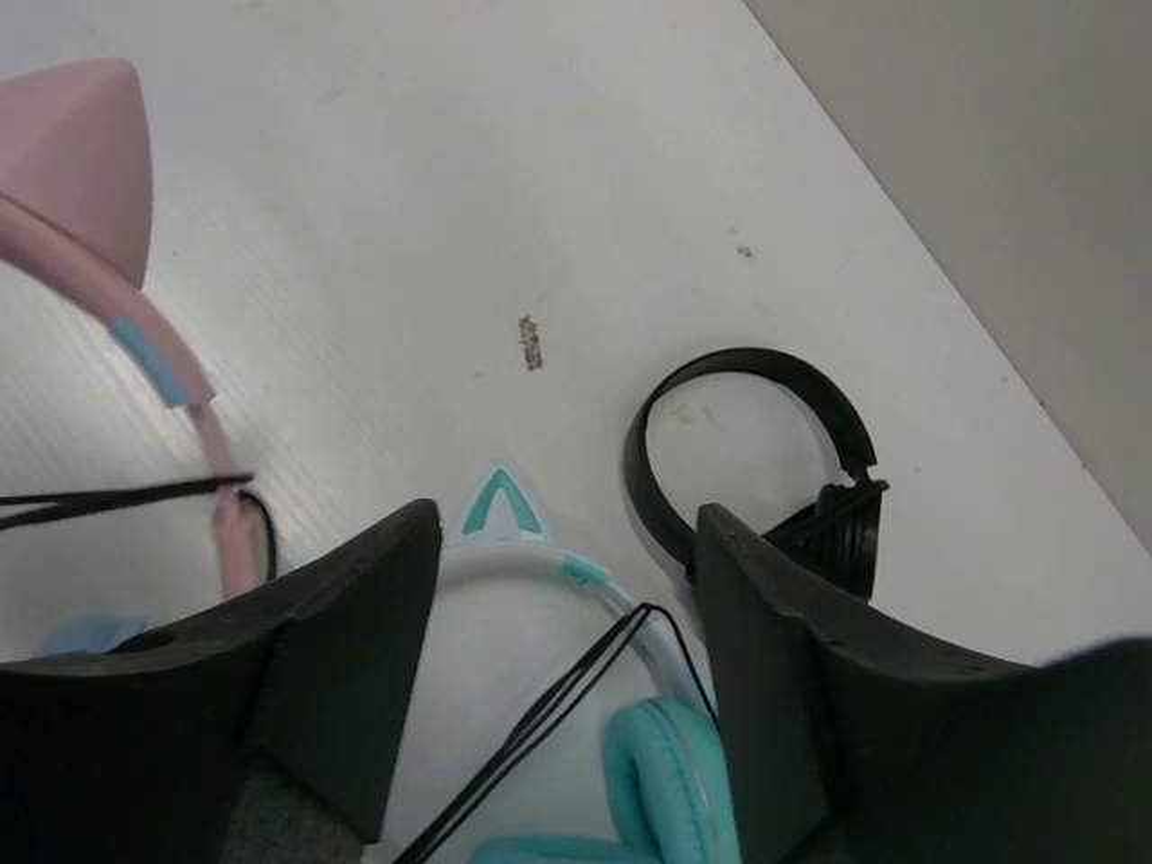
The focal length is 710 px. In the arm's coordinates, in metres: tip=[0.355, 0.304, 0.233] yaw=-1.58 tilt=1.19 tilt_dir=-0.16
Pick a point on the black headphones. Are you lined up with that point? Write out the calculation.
Black headphones: at (830, 539)
Spot straight below the gripper: (422, 585)
Offset right in the image ≈ 0.206 m
Offset up in the image ≈ 0.028 m
Image right, in the arm's axes = (cos(yaw), sin(yaw)) = (cos(-1.58), sin(-1.58)) = (-0.009, -1.000)
Image up, in the arm's axes = (-sin(yaw), cos(yaw)) = (1.000, -0.009)
Move = offset right × image right + offset up × image up = 0.206 × (-0.009, -1.000) + 0.028 × (1.000, -0.009) = (0.026, -0.206) m
Goal = tip + move = (0.355, 0.304) + (0.026, -0.206) = (0.381, 0.098) m
Distance to move = √(0.026² + (-0.206)²) = 0.208 m
Lined up (within 0.02 m)? 0.208 ≥ 0.02, so no
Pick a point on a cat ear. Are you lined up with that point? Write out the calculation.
Cat ear: at (501, 512)
Spot straight below the gripper: (422, 585)
Offset right in the image ≈ 0.032 m
Offset up in the image ≈ 0.034 m
Image right, in the arm's axes = (cos(yaw), sin(yaw)) = (cos(-1.58), sin(-1.58)) = (-0.009, -1.000)
Image up, in the arm's axes = (-sin(yaw), cos(yaw)) = (1.000, -0.009)
Move = offset right × image right + offset up × image up = 0.032 × (-0.009, -1.000) + 0.034 × (1.000, -0.009) = (0.034, -0.032) m
Goal = tip + move = (0.355, 0.304) + (0.034, -0.032) = (0.389, 0.272) m
Distance to move = √(0.034² + (-0.032)²) = 0.047 m
Lined up (within 0.02 m)? 0.047 ≥ 0.02, so no
